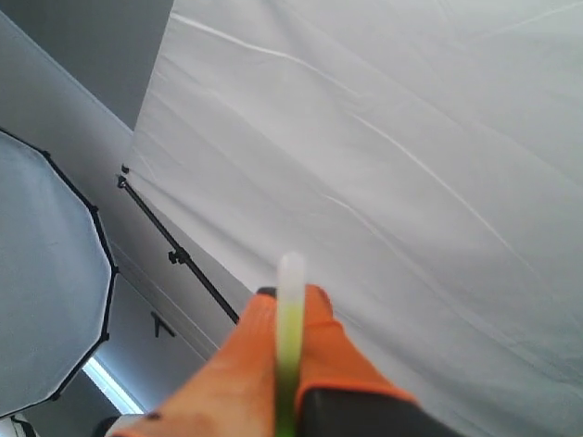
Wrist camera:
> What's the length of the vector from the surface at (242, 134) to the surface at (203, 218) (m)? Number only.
0.29
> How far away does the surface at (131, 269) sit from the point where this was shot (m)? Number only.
1.79
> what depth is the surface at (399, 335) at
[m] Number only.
0.94
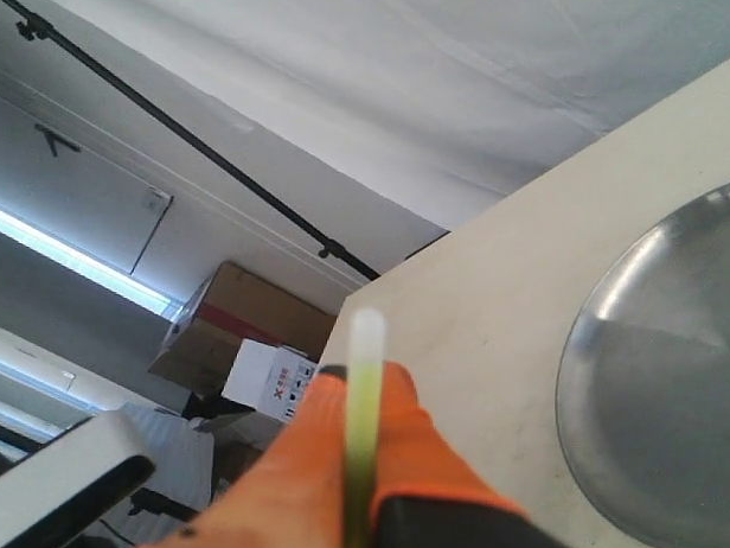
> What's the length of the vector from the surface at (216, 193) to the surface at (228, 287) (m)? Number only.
0.40
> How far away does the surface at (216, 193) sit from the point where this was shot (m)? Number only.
1.72
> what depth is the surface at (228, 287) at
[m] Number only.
2.00
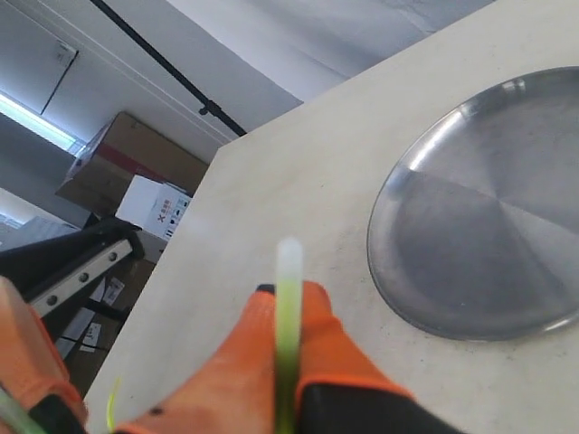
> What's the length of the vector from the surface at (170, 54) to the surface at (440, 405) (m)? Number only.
1.20
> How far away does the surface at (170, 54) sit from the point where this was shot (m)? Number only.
1.28
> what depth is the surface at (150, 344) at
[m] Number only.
0.75
